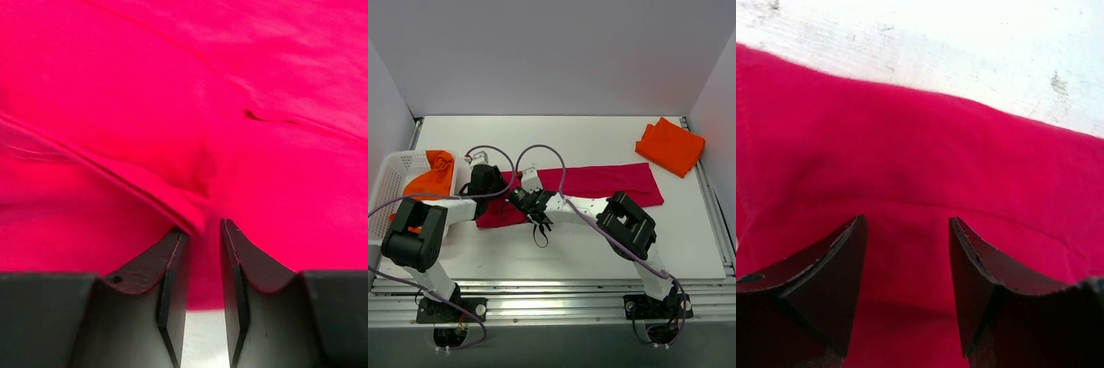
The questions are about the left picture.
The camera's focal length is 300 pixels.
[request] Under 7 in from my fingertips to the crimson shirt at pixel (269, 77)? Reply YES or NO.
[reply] YES
